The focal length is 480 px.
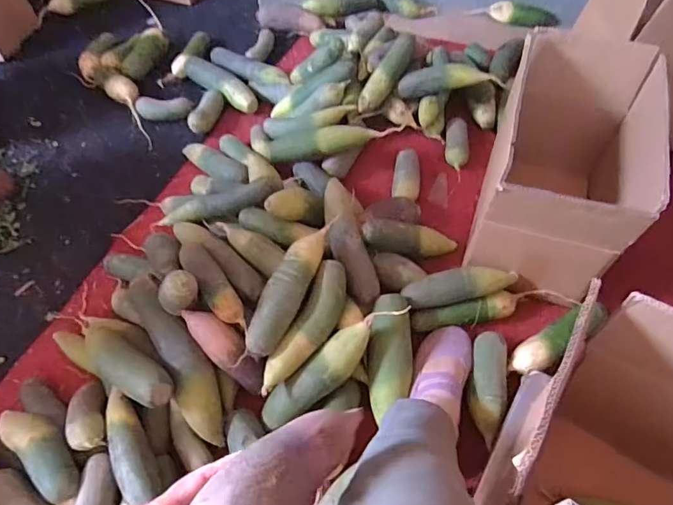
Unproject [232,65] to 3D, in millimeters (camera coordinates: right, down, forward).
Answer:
(-264, -475, 1217)

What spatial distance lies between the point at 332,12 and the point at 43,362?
1.074 metres

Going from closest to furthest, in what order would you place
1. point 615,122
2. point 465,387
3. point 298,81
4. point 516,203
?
point 516,203, point 465,387, point 615,122, point 298,81

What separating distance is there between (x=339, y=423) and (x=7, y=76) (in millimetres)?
1398

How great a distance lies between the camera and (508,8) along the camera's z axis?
51.15 inches

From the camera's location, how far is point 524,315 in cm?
81.5

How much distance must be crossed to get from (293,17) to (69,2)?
26.80 inches

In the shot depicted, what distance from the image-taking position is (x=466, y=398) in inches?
28.97

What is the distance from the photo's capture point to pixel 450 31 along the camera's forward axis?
4.431 ft

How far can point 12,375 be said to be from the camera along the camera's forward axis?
795 millimetres

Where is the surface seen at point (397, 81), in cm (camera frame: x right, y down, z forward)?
(13.0, -36.2, 101.8)

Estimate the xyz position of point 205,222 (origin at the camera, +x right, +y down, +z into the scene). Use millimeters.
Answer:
(-238, -55, 871)

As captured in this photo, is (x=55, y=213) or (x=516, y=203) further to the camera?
(x=55, y=213)

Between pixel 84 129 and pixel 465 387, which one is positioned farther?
pixel 84 129

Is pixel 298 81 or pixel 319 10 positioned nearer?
pixel 298 81

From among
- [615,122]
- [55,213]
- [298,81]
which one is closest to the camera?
[615,122]

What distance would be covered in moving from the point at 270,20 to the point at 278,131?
0.499 m

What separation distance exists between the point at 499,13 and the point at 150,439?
1321 mm

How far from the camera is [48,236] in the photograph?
0.984 metres

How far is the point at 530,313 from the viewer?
2.676 ft

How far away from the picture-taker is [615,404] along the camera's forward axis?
632 millimetres

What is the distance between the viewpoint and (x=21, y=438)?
0.647 m

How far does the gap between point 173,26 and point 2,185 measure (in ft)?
2.049
